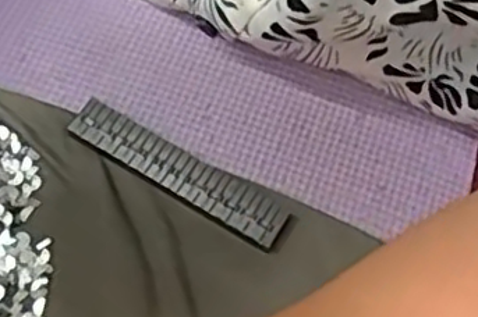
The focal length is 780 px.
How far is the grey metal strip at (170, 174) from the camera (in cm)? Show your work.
Edge pixels: (82, 108), (283, 230)
Physical size ≈ 9.9 cm
Apparent size = √((283 − 82)² + (230 − 108)²) = 235 px
Distance = focal length × physical size / apparent size = 780 × 9.9 / 235 = 32.9 cm
